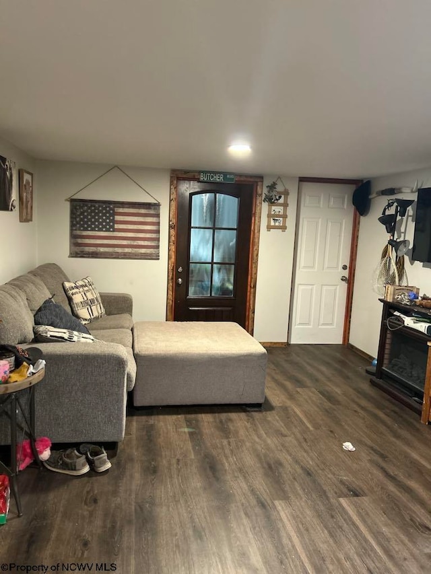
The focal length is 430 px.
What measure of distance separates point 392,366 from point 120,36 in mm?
3709

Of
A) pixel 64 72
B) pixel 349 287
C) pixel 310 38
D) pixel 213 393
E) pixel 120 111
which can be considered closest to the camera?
pixel 310 38

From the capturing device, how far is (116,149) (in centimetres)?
386

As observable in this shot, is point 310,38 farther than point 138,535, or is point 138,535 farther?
point 138,535

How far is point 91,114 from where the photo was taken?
2619mm

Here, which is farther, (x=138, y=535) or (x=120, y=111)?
(x=120, y=111)

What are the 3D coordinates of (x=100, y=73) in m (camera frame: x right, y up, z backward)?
(-0.50, 0.93, -1.90)

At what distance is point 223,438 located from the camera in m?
3.03

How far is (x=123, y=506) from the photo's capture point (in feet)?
7.34

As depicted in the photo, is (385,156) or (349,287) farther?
(349,287)

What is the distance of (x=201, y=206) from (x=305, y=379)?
2.31m

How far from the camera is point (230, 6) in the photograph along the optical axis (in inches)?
49.6

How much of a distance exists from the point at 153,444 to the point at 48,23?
2421 millimetres

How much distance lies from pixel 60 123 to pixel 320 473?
281cm

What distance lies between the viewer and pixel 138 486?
2.42 metres

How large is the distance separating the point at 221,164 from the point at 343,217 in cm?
182

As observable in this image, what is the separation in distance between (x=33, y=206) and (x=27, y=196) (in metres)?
0.34

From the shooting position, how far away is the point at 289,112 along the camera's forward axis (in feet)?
7.81

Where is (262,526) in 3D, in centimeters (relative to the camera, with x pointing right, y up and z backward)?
(23, -118, -214)

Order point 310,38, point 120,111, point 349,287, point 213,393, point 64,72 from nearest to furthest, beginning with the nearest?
point 310,38 < point 64,72 < point 120,111 < point 213,393 < point 349,287

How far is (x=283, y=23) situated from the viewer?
1348 mm

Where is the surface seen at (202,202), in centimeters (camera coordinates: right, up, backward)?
(-16, 100, -514)

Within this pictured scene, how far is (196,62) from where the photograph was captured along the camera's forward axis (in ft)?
5.65
